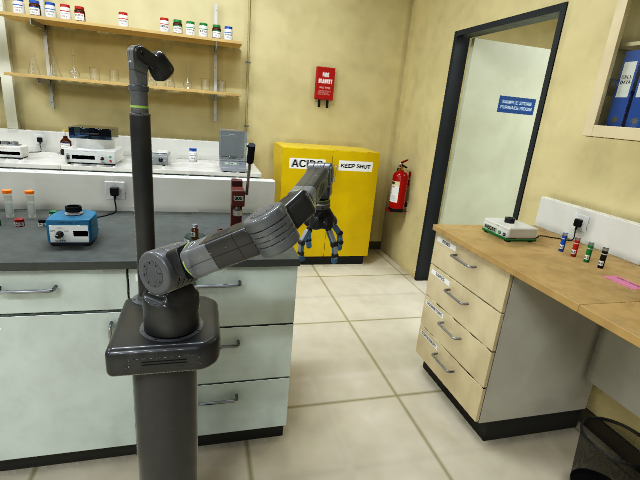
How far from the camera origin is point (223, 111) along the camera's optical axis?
3794 millimetres

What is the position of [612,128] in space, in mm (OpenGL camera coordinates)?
(1141, 435, -1622)

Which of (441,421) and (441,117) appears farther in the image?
(441,117)

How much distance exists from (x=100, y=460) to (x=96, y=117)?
2873mm

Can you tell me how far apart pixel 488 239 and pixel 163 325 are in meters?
1.577

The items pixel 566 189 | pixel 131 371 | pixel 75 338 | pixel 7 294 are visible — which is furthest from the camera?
pixel 566 189

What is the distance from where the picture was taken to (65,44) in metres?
3.336

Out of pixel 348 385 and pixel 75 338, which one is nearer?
pixel 75 338

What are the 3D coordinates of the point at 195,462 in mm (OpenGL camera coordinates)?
(-374, -668, -1249)

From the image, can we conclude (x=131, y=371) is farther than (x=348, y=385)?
No

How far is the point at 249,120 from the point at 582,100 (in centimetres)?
267.8

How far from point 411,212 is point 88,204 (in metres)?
2.810

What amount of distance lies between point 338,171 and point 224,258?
9.455 feet

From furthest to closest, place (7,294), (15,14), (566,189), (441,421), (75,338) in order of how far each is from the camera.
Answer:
1. (15,14)
2. (566,189)
3. (441,421)
4. (75,338)
5. (7,294)

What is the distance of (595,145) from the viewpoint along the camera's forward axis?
2.092 metres

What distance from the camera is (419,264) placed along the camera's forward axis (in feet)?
12.452

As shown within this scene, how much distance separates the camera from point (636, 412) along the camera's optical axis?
178.0 cm

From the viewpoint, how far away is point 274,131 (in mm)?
3965

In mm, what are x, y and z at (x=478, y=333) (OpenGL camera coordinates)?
(724, -427, -1900)

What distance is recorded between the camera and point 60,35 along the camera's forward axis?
3309mm

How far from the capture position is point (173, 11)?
3454 millimetres

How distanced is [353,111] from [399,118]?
1.580 feet

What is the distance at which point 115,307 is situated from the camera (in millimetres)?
1452
